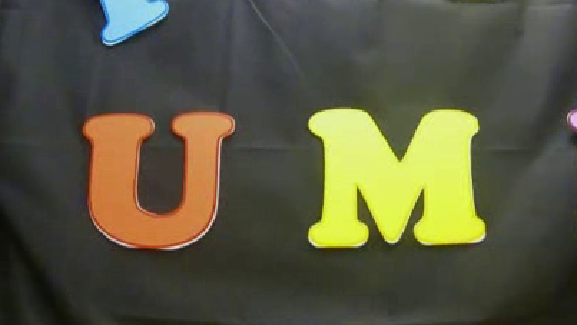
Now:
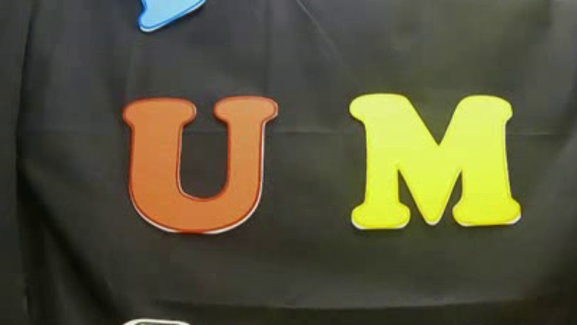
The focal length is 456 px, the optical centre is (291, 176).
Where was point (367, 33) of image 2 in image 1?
[329, 46]
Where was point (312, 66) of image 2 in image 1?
[272, 80]
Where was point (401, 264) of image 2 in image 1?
[359, 282]
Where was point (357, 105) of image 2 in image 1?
[316, 120]
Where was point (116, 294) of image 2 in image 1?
[75, 307]
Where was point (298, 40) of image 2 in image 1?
[258, 54]
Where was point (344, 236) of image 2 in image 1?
[300, 254]
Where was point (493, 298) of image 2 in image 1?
[454, 319]
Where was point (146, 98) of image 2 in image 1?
[106, 112]
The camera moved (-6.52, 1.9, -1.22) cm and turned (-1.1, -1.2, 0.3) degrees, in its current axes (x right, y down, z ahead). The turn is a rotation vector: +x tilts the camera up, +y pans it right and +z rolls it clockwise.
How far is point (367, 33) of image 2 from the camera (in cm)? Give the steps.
Same point in image 1: (329, 46)
Lens distortion: too large to triangulate
Estimated depth ≈ 89.4 cm
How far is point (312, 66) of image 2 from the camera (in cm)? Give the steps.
Same point in image 1: (272, 80)
Lens distortion: too large to triangulate
Estimated depth ≈ 89.3 cm
